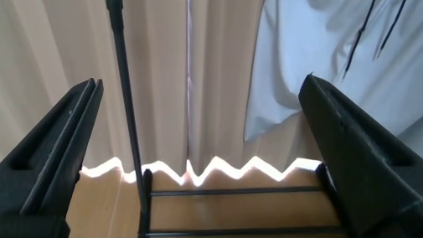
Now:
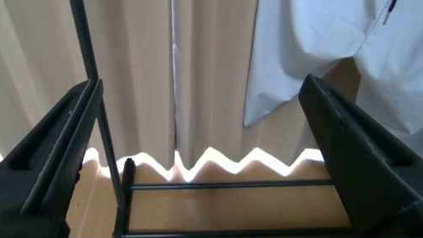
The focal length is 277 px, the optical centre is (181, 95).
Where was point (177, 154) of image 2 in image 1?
[189, 163]
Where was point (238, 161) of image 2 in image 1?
[239, 168]
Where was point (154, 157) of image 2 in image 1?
[169, 165]
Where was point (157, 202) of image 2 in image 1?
[173, 204]
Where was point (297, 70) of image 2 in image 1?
[286, 102]
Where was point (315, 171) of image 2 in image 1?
[305, 178]
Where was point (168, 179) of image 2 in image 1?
[181, 184]
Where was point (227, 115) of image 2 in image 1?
[230, 132]
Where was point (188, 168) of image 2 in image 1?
[198, 175]
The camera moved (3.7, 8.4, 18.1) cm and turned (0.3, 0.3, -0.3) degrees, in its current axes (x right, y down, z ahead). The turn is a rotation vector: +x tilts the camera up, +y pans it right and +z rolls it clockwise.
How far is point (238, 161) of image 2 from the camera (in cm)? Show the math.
In image 1: (239, 168)
Lens distortion: small
Corrected for the turn = (239, 168) rotated by (-0.3, -0.3, 0.3) degrees = (237, 170)
Disparity in y = 170 − 161 = 9 px, too small to triangulate
Depth ≈ 96.8 cm
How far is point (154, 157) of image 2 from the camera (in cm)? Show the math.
In image 1: (169, 165)
Lens distortion: small
Corrected for the turn = (169, 165) rotated by (-0.3, -0.3, 0.3) degrees = (167, 166)
Disparity in x = 167 − 154 = 13 px
Pixels from centre = 167 − 181 = -14 px
Depth = (focal length × move right − pixels from centre × move ahead) / disparity = (277 × 3.7 − (-14) × 18.1) / 13 = (1024.9 − (-253.4)) / 13 = 1278.3 / 13 = 98.3 cm
